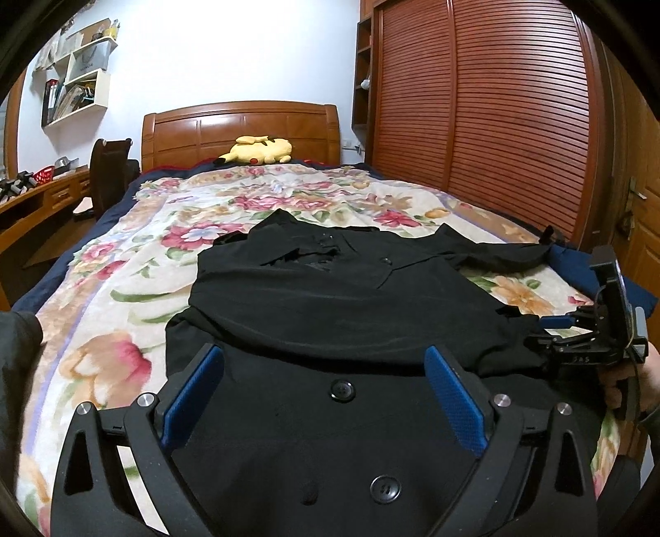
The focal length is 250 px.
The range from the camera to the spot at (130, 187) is 1.038 metres.
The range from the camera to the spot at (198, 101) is 1.268 metres.
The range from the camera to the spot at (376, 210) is 0.747 metres.
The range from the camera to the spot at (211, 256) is 0.397 metres.
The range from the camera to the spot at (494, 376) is 0.211 metres.
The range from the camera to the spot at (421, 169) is 1.146 metres.
